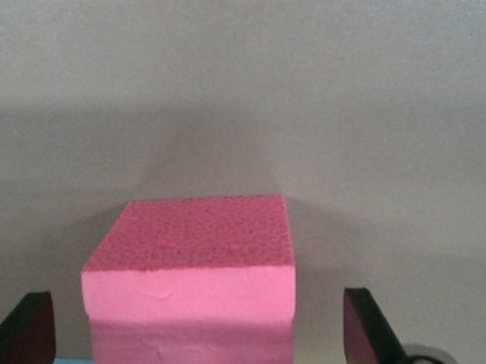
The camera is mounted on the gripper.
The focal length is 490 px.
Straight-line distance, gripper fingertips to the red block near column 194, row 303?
about 37 millimeters
